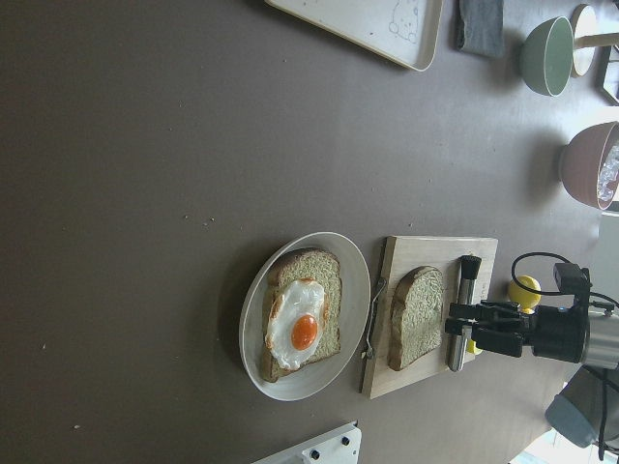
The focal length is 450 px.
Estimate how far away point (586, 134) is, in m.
1.008
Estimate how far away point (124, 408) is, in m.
0.403
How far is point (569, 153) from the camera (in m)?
1.026
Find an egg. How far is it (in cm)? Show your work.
Location: (297, 314)
Opposite edges: (287, 368), (304, 279)
Size in pixels = sqrt((304 - 287)**2 + (368 - 279)**2) = 91 px
True size ~ 10.2 cm
Depth = focal length * true size / size in pixels = 450 * 10.2 / 91 = 50.4 cm
